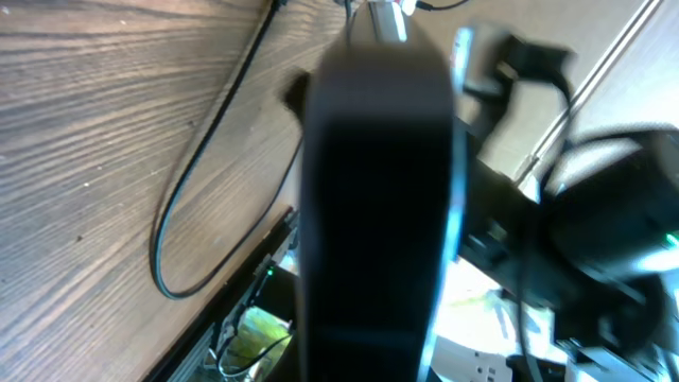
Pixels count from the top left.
How far do you reckon the spot at <660, 34> is from the spot at <625, 90> (centimetres)? Roughly is fine. Just the number. 11
Compute the depth of the spot at <201, 124> in camera coordinates. Answer in centimetres. Roughly is fine. Just the number. 22
how much further back is the spot at <256, 328> compared to the spot at <309, 62>
Answer in centimetres. Roughly is fine. Just the number. 10
